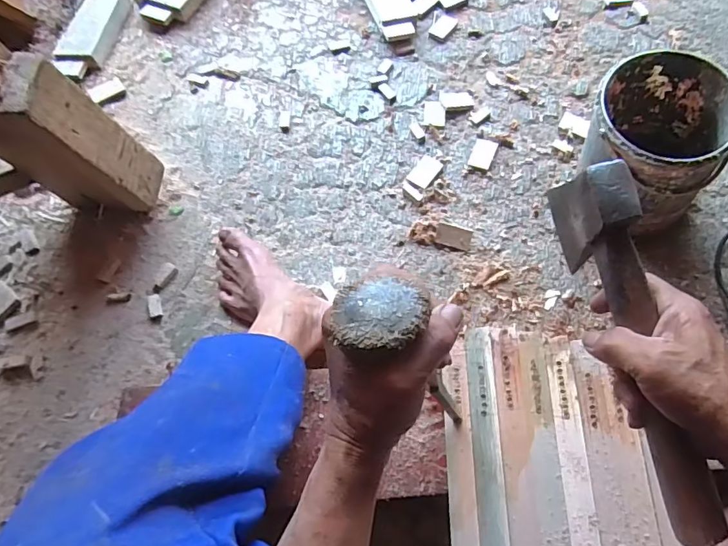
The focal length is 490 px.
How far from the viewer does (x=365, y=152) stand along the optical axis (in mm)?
843

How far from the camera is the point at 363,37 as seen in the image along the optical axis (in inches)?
37.21

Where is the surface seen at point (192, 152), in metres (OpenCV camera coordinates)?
(-0.276, -0.202, 0.889)

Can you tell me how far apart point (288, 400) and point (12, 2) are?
0.946m

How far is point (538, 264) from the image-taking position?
70.4 centimetres

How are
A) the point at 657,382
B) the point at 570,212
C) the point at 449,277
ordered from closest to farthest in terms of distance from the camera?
the point at 657,382 → the point at 570,212 → the point at 449,277

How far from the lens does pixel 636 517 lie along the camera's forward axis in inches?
17.33

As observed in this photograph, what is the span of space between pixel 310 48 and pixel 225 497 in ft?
2.647

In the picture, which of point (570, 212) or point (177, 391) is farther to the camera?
point (177, 391)

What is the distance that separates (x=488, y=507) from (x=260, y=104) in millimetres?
752

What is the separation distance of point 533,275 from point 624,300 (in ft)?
1.249

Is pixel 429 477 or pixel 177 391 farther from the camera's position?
pixel 429 477

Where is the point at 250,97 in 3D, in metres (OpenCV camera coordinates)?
(-0.191, -0.311, 0.926)

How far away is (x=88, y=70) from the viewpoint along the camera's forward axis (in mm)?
981

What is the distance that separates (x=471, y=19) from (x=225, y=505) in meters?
0.904

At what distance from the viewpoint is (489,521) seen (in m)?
0.467

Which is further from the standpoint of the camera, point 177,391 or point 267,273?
point 267,273

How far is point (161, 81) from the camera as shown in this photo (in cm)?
96.2

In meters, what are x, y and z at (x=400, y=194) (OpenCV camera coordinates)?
(0.064, -0.128, 0.801)

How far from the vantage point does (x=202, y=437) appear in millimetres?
434

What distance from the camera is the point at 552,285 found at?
68.4 cm

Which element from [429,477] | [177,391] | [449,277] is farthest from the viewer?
[449,277]

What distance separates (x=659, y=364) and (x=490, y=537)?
0.274m
